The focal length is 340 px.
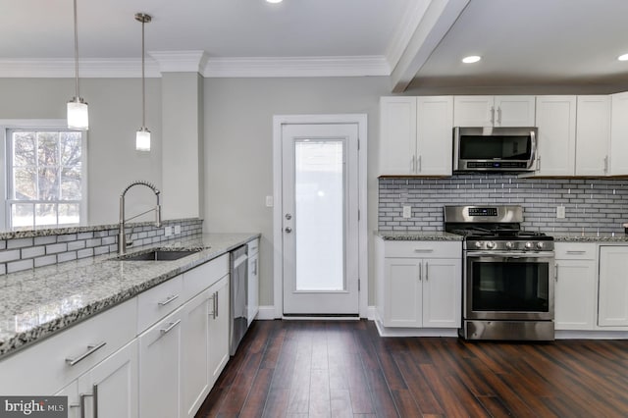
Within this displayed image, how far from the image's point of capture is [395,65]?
3.19m

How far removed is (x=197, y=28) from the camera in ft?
9.23

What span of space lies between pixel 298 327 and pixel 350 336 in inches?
20.2

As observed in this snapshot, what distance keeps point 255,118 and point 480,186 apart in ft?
7.84

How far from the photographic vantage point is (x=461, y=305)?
2959 millimetres

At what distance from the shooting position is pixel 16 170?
11.4ft

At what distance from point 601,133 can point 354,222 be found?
7.99 ft

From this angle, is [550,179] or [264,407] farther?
[550,179]

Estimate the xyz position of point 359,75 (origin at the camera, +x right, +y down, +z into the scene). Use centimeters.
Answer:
(46, -135, 345)

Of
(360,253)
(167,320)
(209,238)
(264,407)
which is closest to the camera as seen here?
(167,320)

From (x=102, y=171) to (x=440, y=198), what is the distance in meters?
3.47

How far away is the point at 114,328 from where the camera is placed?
42.5 inches

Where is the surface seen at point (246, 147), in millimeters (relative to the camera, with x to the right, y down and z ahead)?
(-688, -628, 3504)

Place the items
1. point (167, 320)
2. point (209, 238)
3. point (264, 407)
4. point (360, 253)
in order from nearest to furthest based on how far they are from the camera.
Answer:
point (167, 320), point (264, 407), point (209, 238), point (360, 253)

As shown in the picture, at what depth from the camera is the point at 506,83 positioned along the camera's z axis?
3.47 meters

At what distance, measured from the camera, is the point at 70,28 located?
9.28 ft

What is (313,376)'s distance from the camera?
230cm

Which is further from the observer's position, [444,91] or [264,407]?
[444,91]

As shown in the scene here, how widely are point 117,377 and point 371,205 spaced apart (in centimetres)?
273

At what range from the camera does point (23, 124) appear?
3.48 metres

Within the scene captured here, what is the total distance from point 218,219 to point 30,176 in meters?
1.96

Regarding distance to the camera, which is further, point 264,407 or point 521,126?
point 521,126

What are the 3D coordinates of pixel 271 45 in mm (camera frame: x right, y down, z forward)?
(-387, -1480, 3102)
